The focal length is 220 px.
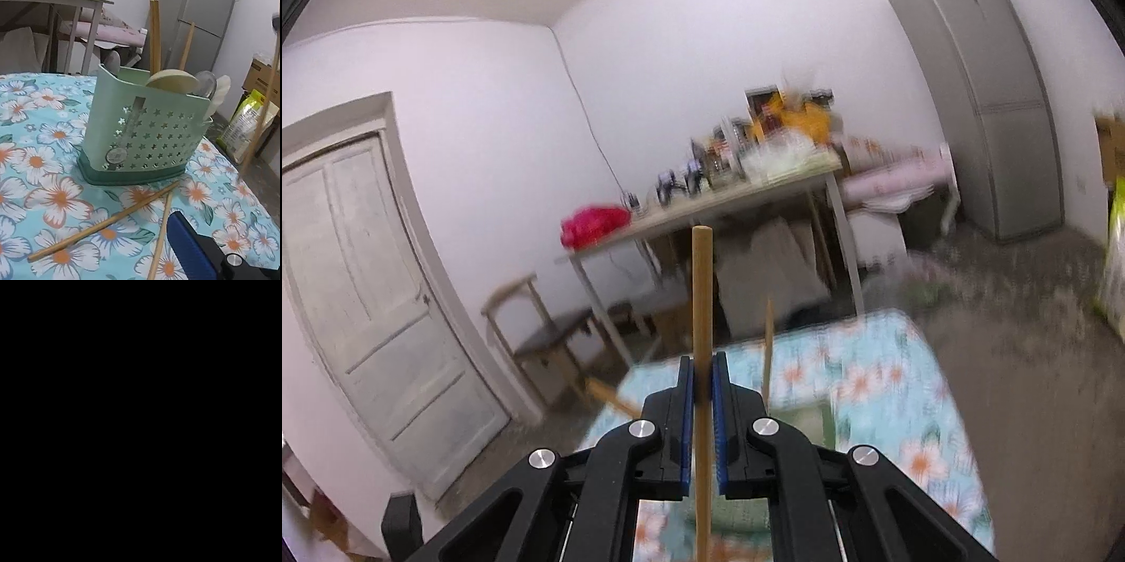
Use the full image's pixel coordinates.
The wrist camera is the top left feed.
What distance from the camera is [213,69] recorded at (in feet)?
7.761

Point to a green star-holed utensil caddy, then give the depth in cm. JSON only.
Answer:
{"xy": [144, 128], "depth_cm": 25.7}

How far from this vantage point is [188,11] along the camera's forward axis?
1763 millimetres

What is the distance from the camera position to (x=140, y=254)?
0.717 feet

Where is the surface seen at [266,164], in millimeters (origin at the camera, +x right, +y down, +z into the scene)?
(1192, 192, 1818)

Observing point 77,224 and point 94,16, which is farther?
point 94,16

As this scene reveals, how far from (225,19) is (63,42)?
5.373 ft

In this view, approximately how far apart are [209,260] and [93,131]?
21.4cm

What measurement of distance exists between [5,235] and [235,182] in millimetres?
392

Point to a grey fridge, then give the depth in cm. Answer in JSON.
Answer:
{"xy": [200, 1], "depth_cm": 173.9}

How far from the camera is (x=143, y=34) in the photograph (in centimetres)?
212.4

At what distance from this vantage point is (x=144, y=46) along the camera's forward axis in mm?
2236

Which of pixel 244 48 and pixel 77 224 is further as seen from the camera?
pixel 244 48

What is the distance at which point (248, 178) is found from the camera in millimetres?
1485

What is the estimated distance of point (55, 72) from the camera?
1.697 m

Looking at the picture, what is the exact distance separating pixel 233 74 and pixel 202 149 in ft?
6.652

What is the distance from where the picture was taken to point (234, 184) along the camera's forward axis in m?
0.396

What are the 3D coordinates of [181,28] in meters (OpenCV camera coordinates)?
(0.435, -1.013, 1.851)

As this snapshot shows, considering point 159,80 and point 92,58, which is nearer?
point 159,80
